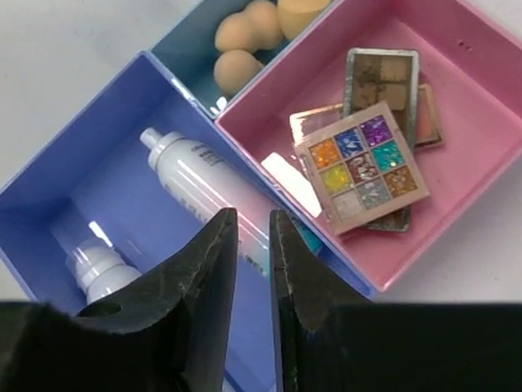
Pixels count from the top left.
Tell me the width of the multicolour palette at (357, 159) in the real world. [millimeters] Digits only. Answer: 69
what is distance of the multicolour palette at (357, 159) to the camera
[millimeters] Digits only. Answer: 333
